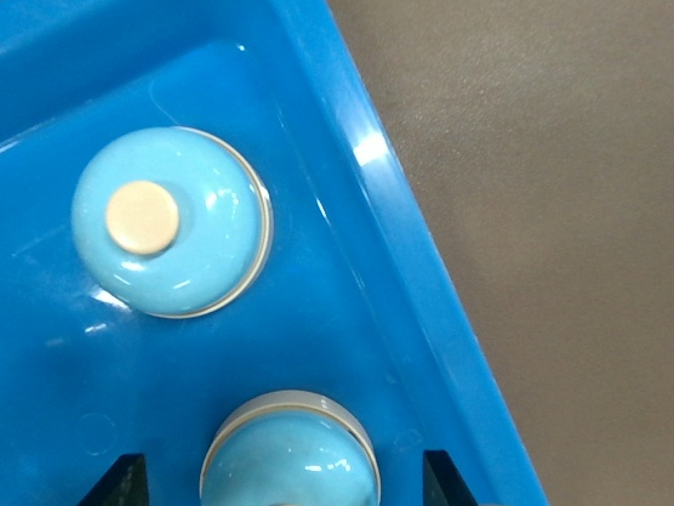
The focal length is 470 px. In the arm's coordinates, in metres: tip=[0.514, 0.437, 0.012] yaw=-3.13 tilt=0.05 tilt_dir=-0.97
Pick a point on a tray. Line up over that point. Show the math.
Tray: pixel (410, 263)
Going straight down, the gripper lands at: (284, 460)
Error right in the picture ≈ 0.040 m
Error up in the picture ≈ 0.069 m
Picture right, in the arm's axes = (cos(yaw), sin(yaw)) = (cos(-3.13), sin(-3.13)) = (-1.000, -0.012)
Picture up, in the arm's axes = (-sin(yaw), cos(yaw)) = (0.012, -1.000)
Move = error right · picture right + error up · picture up = 0.040 · (-1.000, -0.012) + 0.069 · (0.012, -1.000) = (-0.039, -0.069) m
New position = tip + move = (0.514, 0.437) + (-0.039, -0.069) = (0.475, 0.368) m
Length of the move = √((-0.039)² + (-0.069)²) = 0.079 m
Lined up before the move (within 0.02 m)? 0.079 ≥ 0.02, so no
